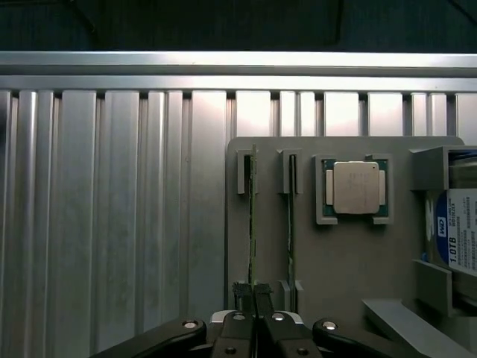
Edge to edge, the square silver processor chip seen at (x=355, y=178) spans 3.7 centimetres.
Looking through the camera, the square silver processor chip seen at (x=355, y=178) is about 23.8 centimetres away.
